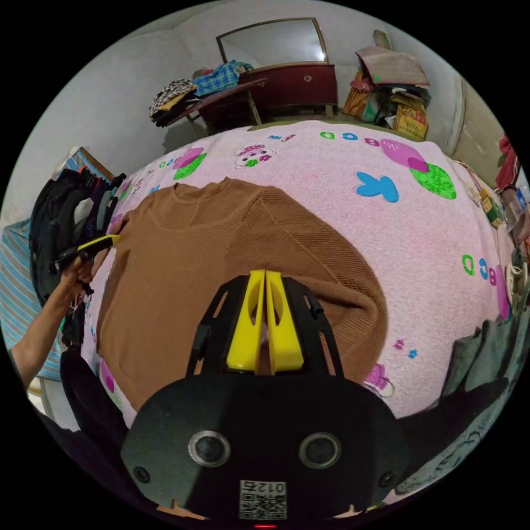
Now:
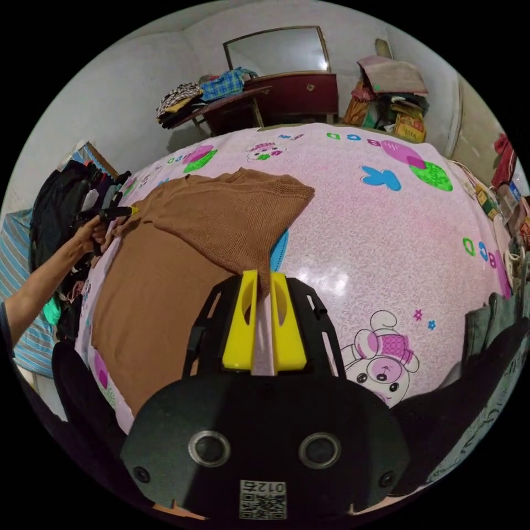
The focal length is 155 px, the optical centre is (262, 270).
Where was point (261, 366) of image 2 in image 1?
hidden
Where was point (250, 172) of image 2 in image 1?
[236, 182]
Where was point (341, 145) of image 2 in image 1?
[335, 146]
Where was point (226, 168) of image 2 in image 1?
[213, 175]
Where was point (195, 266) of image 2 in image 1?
[184, 288]
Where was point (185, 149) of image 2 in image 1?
[177, 151]
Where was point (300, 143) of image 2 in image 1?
[290, 145]
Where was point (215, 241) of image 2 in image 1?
[201, 263]
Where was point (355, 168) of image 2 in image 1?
[348, 175]
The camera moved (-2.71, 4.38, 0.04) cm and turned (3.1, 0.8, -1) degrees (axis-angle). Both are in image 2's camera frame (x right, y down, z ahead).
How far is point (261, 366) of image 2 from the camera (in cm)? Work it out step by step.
Match in image 1: hidden, so can't triangulate
Depth ≈ 15.3 cm
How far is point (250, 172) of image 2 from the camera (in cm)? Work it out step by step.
Match in image 1: (236, 182)
Lens distortion: too large to triangulate
Depth ≈ 27.5 cm
